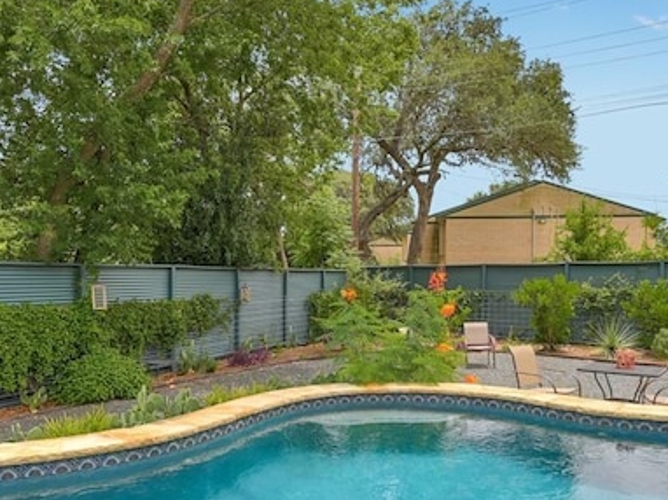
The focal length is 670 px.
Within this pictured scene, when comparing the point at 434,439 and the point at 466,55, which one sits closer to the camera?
the point at 434,439

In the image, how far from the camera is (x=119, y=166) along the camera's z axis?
370 inches

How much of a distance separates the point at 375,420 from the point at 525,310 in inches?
309

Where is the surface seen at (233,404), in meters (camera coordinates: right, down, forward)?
(-1.09, 1.68, 7.19)

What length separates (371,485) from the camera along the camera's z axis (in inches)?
224

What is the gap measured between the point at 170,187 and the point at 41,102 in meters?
2.09

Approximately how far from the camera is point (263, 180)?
13.8 m

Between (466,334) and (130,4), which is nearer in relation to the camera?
(130,4)

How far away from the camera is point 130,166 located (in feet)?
31.0

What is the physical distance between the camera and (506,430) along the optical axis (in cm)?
711

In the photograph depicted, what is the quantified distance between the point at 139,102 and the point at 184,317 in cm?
330

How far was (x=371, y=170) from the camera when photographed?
88.8 ft

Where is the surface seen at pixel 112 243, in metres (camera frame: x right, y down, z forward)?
(-2.96, -0.07, 9.05)

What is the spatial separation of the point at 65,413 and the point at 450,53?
19.7 m

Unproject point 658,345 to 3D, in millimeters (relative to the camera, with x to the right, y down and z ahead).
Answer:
(5628, 1659, 11402)

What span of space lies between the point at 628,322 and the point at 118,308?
31.1 feet

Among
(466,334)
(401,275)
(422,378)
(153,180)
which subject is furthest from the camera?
(401,275)

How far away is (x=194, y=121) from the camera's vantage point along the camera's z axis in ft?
42.1

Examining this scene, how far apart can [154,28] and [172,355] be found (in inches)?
203

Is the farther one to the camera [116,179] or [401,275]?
[401,275]

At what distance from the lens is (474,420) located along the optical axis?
7550 millimetres

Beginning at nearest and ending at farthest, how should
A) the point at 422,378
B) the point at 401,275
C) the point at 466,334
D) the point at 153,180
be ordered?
1. the point at 422,378
2. the point at 153,180
3. the point at 466,334
4. the point at 401,275

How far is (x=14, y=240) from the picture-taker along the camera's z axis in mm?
13032
